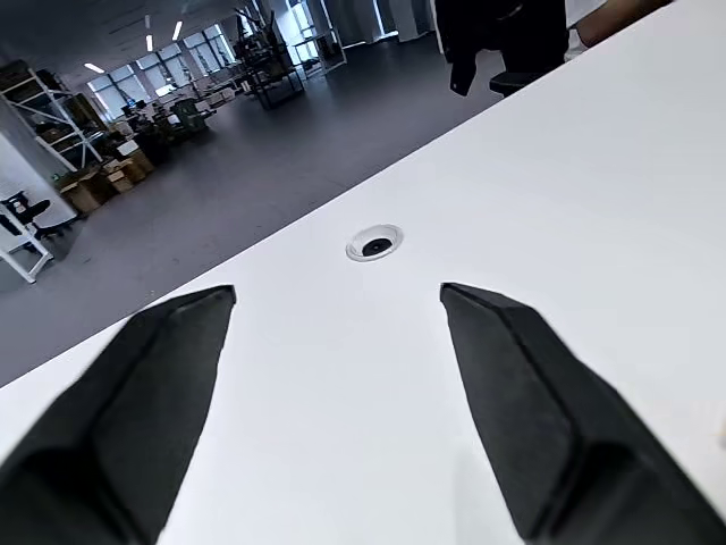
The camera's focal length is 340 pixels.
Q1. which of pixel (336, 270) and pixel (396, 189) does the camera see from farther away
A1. pixel (396, 189)

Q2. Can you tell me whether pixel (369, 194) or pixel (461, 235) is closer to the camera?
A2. pixel (461, 235)

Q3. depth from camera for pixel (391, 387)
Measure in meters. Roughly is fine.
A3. 0.23

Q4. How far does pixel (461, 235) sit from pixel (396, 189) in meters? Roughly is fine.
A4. 0.16

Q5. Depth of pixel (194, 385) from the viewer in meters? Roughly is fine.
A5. 0.08

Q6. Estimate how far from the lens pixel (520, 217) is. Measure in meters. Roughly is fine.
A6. 0.33

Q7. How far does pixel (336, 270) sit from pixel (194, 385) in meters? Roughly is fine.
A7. 0.29

